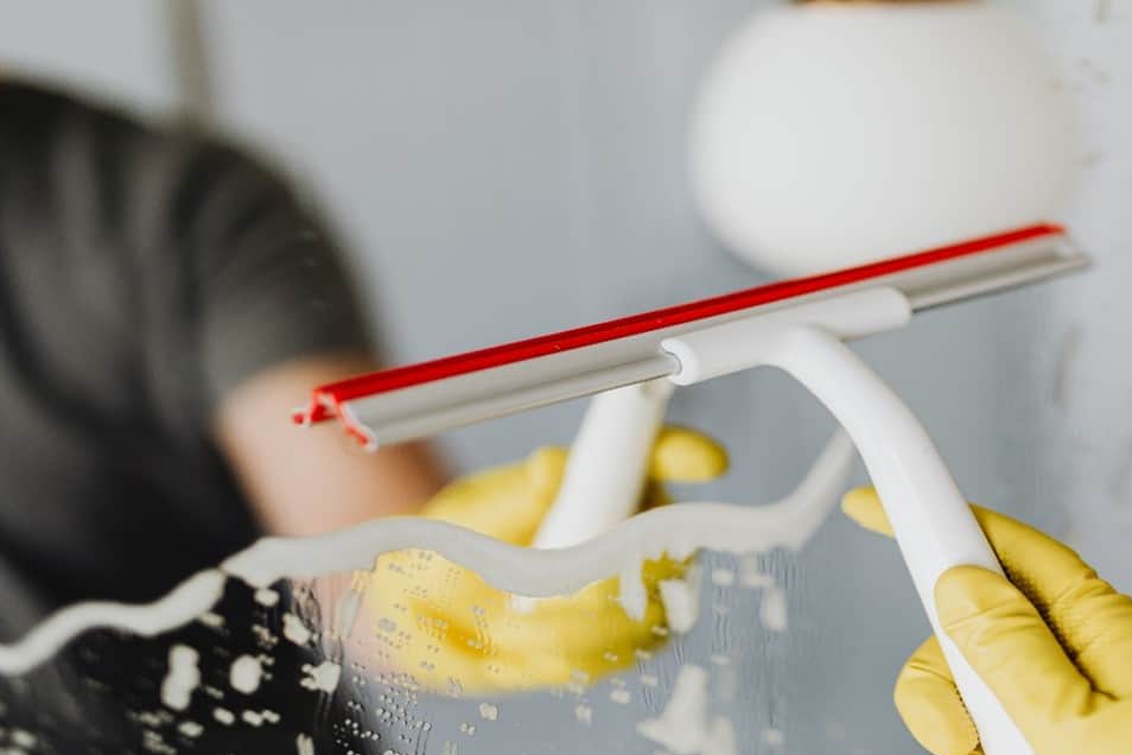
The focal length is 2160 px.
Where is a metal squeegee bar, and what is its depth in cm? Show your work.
Position in the image: (646, 332)
Endpoints: (299, 422), (1074, 245)
Apparent size = sqrt((1074 - 299)**2 + (422 - 245)**2) = 795 px
Physical size ~ 22.2 cm
Depth = focal length * physical size / apparent size = 2160 * 22.2 / 795 = 60.3 cm
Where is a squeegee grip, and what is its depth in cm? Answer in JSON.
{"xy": [926, 546], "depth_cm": 63.2}
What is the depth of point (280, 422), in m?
0.673
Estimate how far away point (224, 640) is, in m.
0.637
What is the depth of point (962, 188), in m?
0.766
